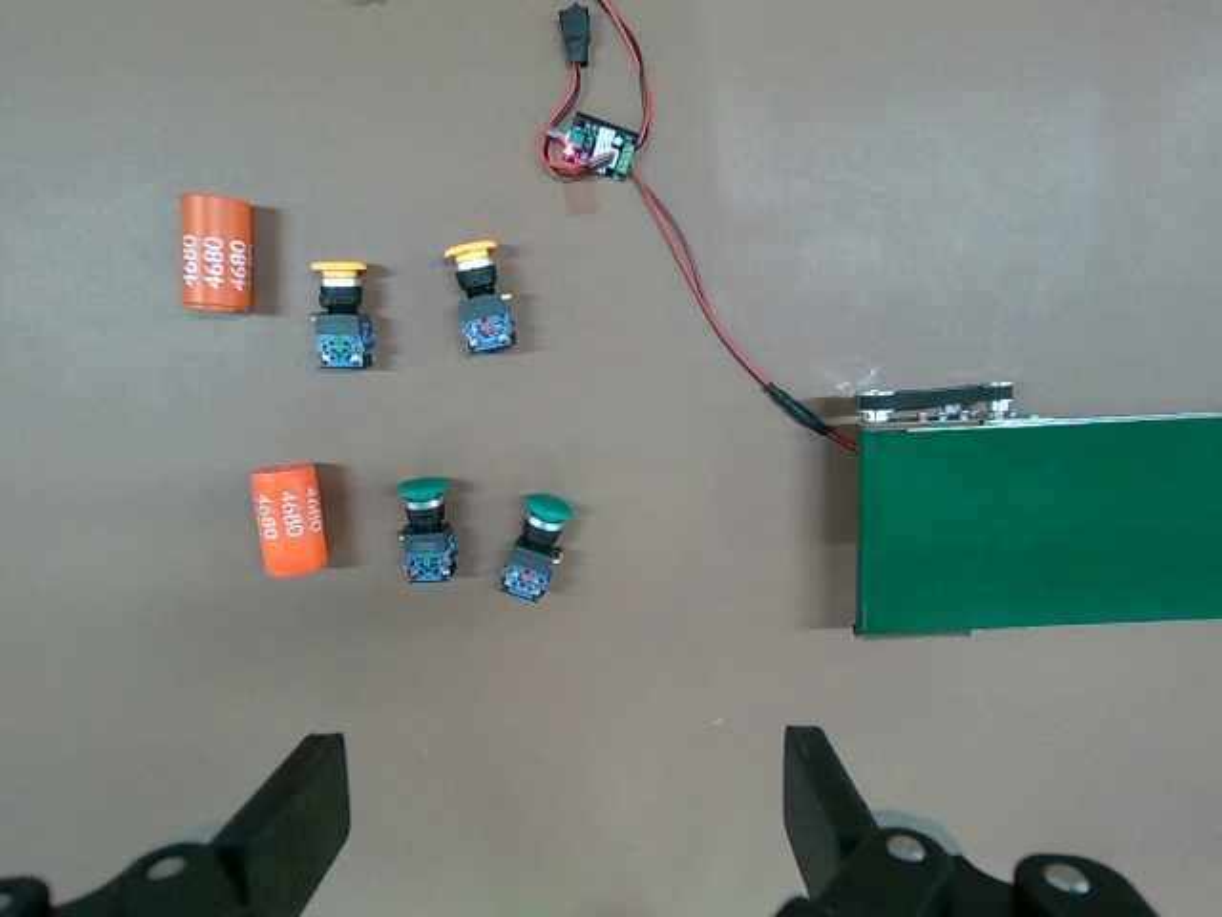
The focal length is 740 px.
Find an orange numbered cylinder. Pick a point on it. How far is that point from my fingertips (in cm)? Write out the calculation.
Where the fingertips would meet: pixel (570, 746), depth ~ 16.4 cm
Orange numbered cylinder: pixel (287, 495), depth ~ 55.4 cm
Forward = object depth - fingertip depth = 55.4 - 16.4 = 39.0 cm
Right of the fingertips ~ -23.7 cm
Down from the fingertips ~ -4.1 cm
Distance = sqrt(forward**2 + right**2 + down**2) = sqrt(39.0**2 + (-23.7)**2 + (-4.1)**2) = 45.8 cm
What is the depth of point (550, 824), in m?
0.64
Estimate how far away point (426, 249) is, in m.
0.56
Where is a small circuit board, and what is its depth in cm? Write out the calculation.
Position in the image: (600, 142)
Edge pixels: (566, 135), (631, 158)
Size in the image = sqrt((631 - 566)**2 + (158 - 135)**2) = 69 px
Real size ~ 5.0 cm
Distance = focal length * real size / size in the image = 740 * 5.0 / 69 = 53.6 cm
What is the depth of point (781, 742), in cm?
62.7
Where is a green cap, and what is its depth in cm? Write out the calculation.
Position in the image: (545, 507)
Edge pixels: (526, 497), (568, 518)
Size in the image = sqrt((568 - 526)**2 + (518 - 497)**2) = 47 px
Real size ~ 3.8 cm
Distance = focal length * real size / size in the image = 740 * 3.8 / 47 = 59.8 cm
